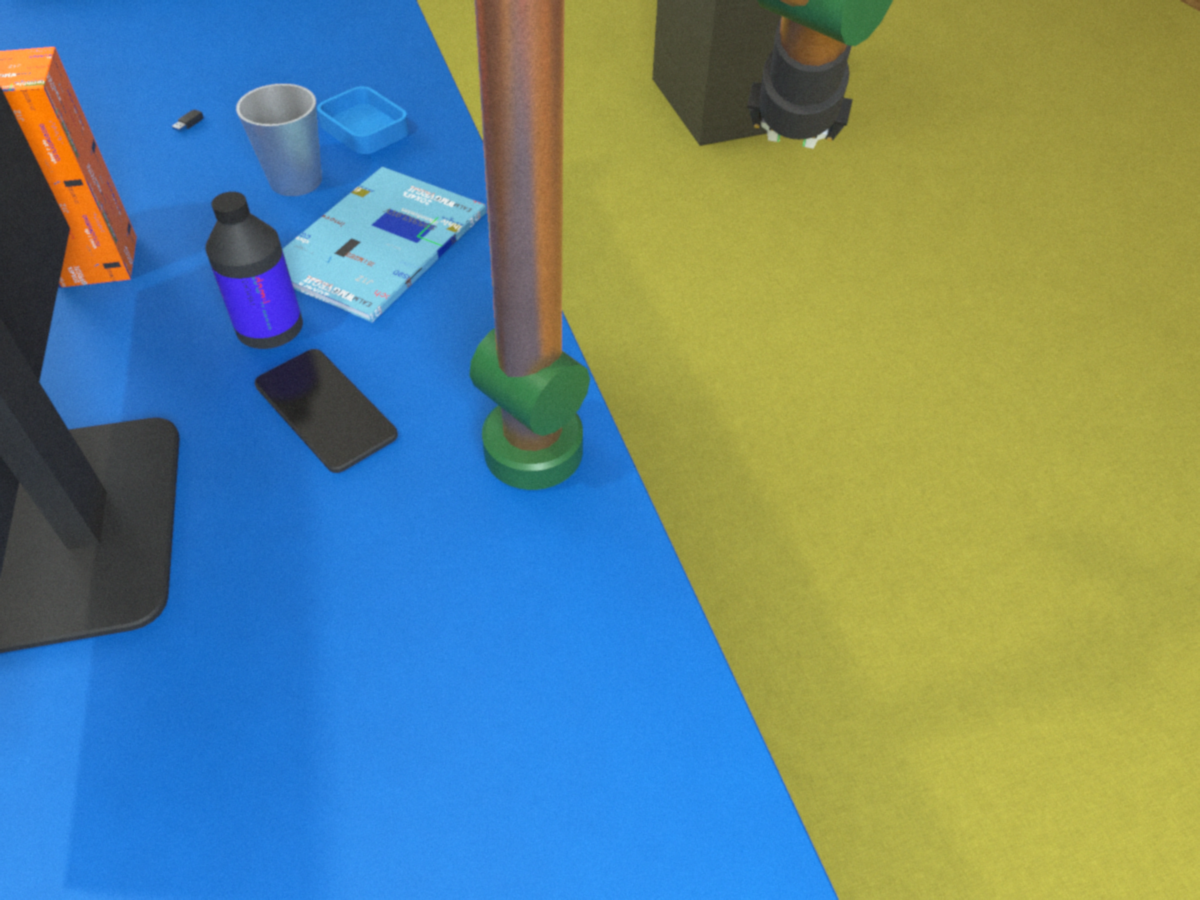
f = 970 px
Prompt: Distance of the phone @ (326, 410) from the lens? Answer in mm.
Response: 899 mm

Prompt: Distance of point (290, 230) from the lens? Answer in mm.
Response: 1079 mm

Prompt: Distance of point (133, 413) from the lens? Answer in mm.
Response: 904 mm

Prompt: Distance of the cup @ (287, 141) from the lens? Answer in mm.
Response: 1056 mm

